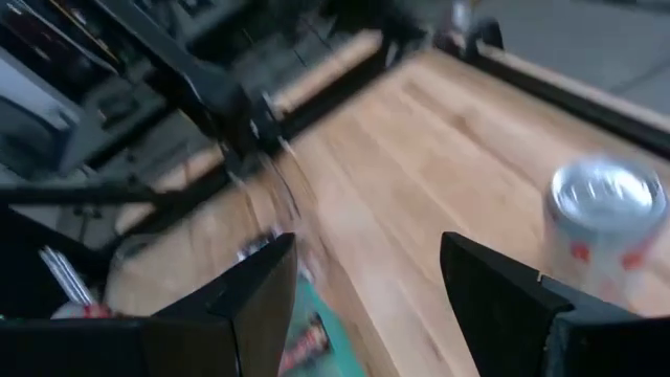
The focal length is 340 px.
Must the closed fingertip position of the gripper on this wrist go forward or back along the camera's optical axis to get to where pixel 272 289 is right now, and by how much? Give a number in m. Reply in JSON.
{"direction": "back", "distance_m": 0.030}

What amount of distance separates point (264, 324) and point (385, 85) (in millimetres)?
572

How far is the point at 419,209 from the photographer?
0.410m

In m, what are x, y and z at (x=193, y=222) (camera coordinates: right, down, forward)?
(-0.269, 0.062, 0.611)

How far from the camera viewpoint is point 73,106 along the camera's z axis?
2998mm

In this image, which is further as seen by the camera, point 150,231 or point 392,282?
point 150,231

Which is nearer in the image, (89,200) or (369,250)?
(369,250)

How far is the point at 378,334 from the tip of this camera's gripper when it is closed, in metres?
0.268

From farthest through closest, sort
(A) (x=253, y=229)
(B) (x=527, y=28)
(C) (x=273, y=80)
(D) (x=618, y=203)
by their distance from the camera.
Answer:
(C) (x=273, y=80), (B) (x=527, y=28), (A) (x=253, y=229), (D) (x=618, y=203)

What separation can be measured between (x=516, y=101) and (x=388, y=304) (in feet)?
1.010

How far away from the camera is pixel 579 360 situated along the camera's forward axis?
0.172 ft

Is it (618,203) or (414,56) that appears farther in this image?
(414,56)

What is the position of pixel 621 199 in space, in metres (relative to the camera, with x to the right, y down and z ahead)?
(0.166, 0.007, 0.200)

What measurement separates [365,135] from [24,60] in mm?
3540

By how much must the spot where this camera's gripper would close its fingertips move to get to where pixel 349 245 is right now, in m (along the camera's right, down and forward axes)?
(-0.002, 0.053, 0.317)

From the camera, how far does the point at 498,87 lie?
46.9 centimetres

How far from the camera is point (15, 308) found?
636mm

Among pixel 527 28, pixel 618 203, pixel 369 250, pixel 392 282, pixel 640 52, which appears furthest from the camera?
pixel 527 28

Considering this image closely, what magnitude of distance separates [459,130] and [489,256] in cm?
40.1

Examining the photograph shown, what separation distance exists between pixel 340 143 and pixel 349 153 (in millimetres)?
33

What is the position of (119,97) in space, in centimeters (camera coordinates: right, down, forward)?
(-70.5, -28.6, 106.6)

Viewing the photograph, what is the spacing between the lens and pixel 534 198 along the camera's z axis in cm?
35.4

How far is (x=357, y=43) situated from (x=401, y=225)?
489 millimetres

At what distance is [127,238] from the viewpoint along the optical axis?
0.655m

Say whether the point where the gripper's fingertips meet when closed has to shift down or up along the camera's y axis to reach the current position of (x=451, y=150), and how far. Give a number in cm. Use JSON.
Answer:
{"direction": "up", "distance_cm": 6.8}

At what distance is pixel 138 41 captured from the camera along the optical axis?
461mm

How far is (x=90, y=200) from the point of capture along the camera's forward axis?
55.4cm
